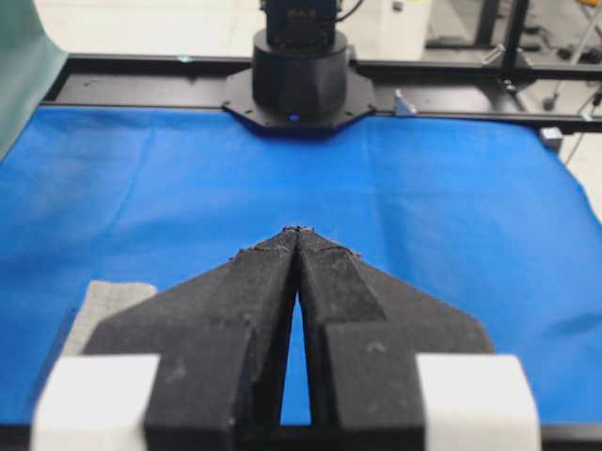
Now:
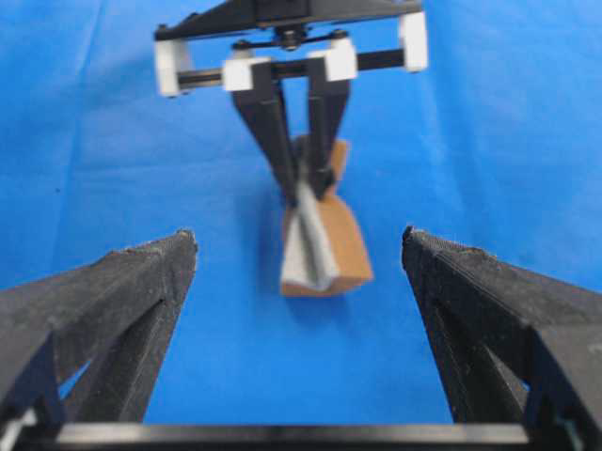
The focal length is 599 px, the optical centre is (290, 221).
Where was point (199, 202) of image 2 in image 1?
hidden
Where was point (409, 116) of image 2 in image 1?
hidden
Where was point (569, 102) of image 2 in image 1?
[490, 293]
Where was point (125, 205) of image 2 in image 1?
hidden
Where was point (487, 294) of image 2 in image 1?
on the gripper
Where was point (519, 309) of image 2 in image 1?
on the gripper
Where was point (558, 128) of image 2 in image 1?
[481, 309]
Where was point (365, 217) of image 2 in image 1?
hidden
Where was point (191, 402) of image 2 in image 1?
out of view
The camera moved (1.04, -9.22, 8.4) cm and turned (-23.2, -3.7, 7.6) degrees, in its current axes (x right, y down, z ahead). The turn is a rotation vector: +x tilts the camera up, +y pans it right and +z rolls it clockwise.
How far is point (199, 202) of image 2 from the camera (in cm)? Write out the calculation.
Same point in image 1: hidden, so can't triangulate
Depth by eye ≈ 41.6 cm
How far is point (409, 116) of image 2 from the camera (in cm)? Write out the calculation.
Same point in image 1: hidden, so can't triangulate
Depth by eye ≈ 43.3 cm
